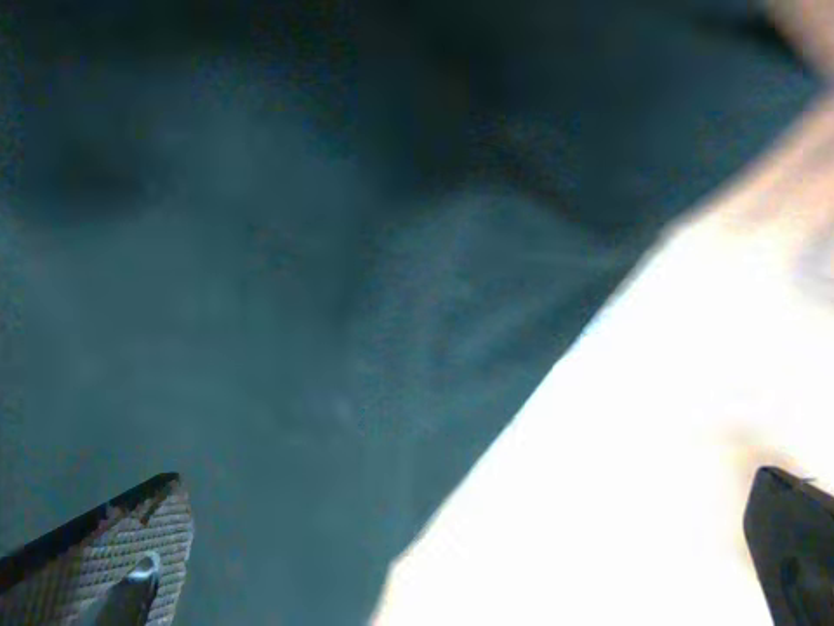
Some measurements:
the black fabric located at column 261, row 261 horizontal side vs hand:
Left.
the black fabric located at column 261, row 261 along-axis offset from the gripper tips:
7.7 centimeters.
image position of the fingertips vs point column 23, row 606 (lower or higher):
Higher.
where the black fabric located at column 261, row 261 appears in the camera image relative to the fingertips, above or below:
Above.
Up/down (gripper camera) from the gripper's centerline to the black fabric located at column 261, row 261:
Up.
